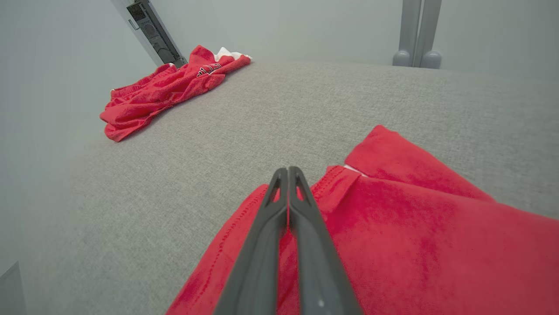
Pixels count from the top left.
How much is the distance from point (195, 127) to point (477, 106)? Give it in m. around 0.313 m
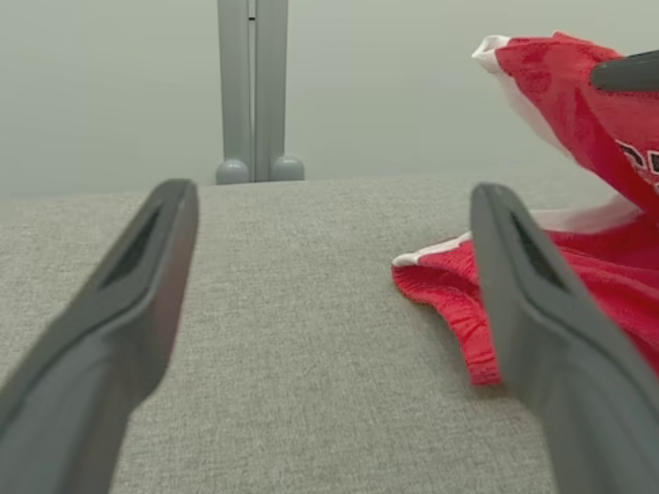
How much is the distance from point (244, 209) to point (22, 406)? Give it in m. around 0.371 m
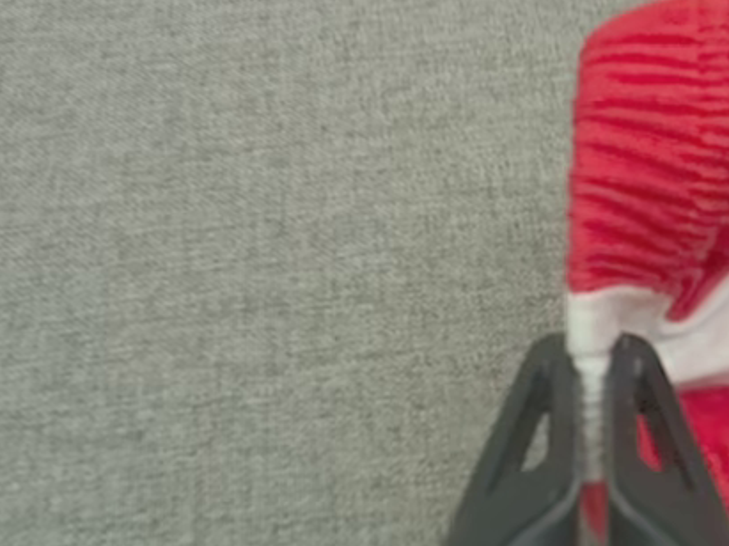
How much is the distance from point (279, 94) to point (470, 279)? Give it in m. around 0.056 m
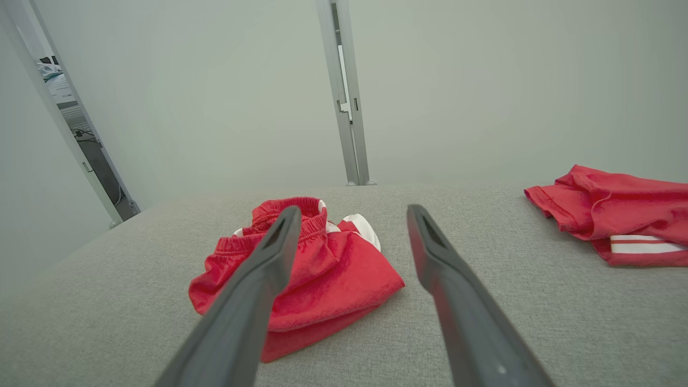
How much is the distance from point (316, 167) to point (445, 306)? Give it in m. around 0.842 m
